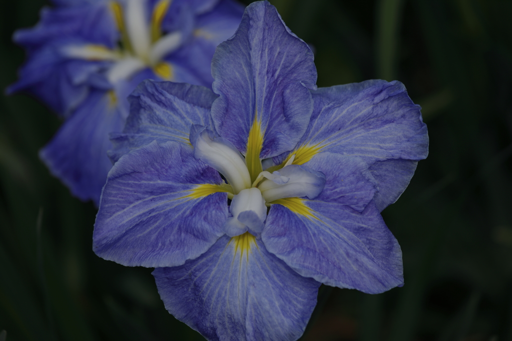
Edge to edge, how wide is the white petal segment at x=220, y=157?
1.4 cm
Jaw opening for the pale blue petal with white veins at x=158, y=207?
5.2 cm
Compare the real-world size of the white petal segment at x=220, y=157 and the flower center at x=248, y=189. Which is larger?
the flower center
